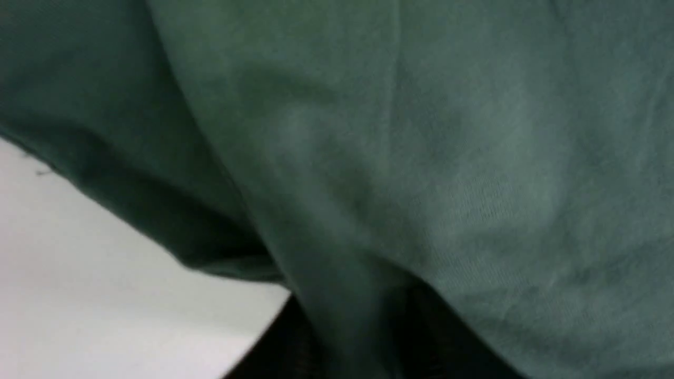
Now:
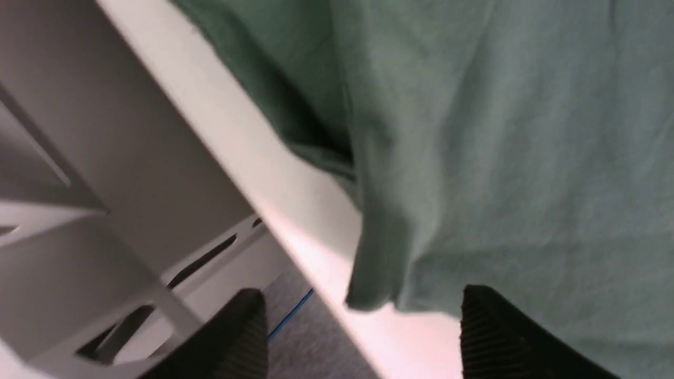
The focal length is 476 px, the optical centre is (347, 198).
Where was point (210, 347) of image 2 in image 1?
on the gripper
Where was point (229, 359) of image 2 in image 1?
on the gripper
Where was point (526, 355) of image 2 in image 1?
on the gripper
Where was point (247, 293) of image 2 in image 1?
on the gripper
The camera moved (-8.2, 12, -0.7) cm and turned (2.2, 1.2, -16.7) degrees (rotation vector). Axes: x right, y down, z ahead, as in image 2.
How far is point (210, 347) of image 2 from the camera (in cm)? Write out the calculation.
Same point in image 1: it moves with the camera, so can't triangulate
Estimated depth ≈ 8.7 cm
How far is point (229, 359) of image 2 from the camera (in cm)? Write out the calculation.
Same point in image 1: it moves with the camera, so can't triangulate
Estimated depth ≈ 8.9 cm
